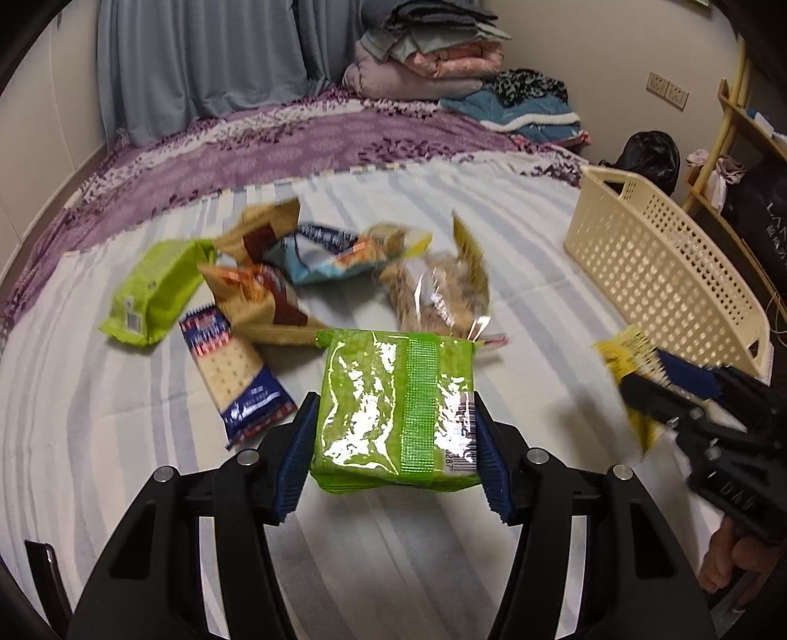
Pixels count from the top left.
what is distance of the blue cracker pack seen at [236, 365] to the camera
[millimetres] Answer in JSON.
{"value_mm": 188}
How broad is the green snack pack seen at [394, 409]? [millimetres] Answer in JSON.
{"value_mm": 54}
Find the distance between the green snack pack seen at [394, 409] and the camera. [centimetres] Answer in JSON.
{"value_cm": 10.0}
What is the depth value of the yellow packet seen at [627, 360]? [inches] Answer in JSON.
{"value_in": 5.1}
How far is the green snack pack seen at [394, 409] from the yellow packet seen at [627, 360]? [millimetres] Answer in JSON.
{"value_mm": 134}
